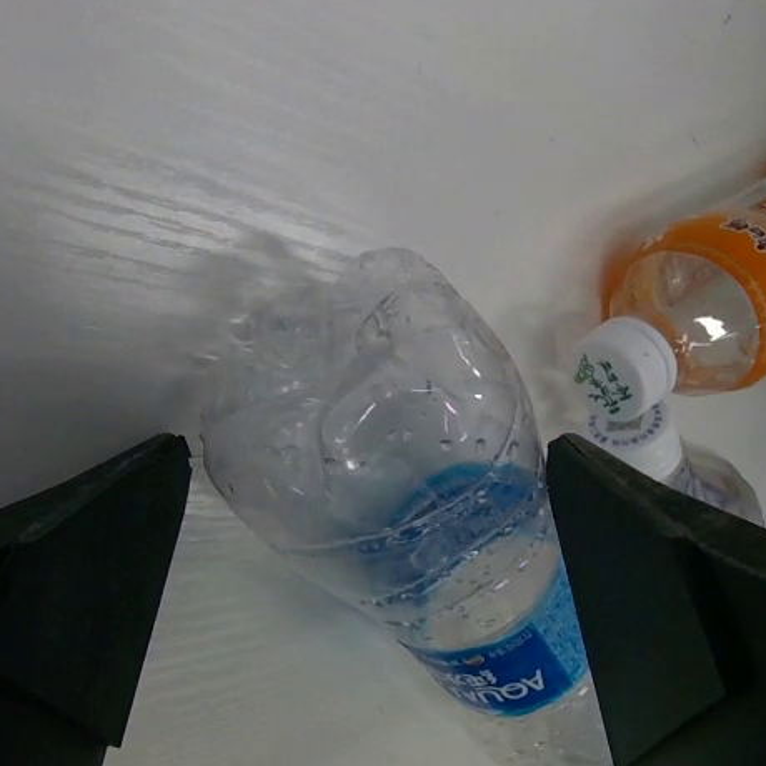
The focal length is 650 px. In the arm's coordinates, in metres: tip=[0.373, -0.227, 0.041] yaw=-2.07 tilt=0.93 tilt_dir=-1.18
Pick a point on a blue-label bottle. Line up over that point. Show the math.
Blue-label bottle: at (403, 502)
Going straight down, the gripper lands at: (365, 448)
Gap right in the image: about -0.004 m
Gap up in the image: about -0.007 m
Image right, in the arm's axes = (cos(yaw), sin(yaw)) = (cos(-2.07), sin(-2.07)) = (-0.479, -0.878)
Image up, in the arm's axes = (-sin(yaw), cos(yaw)) = (0.878, -0.479)
Move = gap right * image right + gap up * image up = -0.004 * (-0.479, -0.878) + (-0.007) * (0.878, -0.479) = (-0.004, 0.007) m
New position = tip + move = (0.373, -0.227) + (-0.004, 0.007) = (0.369, -0.220) m
Length of the move = sqrt((-0.004)^2 + 0.007^2) = 0.008 m
Lined up already (within 0.02 m)? 0.008 < 0.02, so yes
